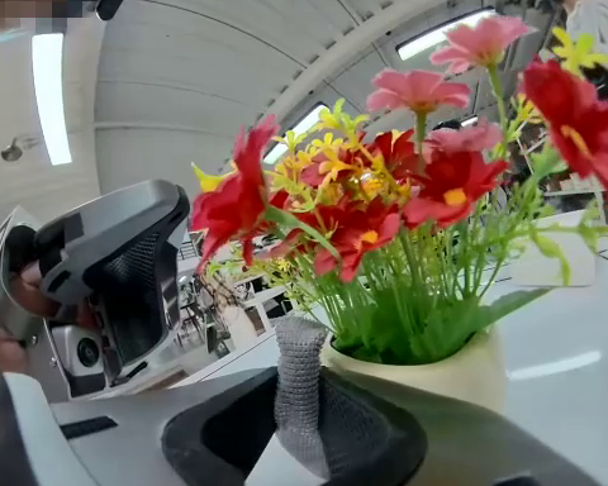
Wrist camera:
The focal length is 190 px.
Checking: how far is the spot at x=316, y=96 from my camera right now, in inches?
About 93.9 in.
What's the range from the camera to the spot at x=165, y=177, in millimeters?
About 2609 mm.
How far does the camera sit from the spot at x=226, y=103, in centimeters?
About 194.1 cm.
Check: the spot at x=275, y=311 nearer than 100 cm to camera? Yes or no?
No.
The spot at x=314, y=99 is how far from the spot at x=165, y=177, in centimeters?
About 251.3 cm.
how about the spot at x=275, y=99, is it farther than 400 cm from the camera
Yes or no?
No.
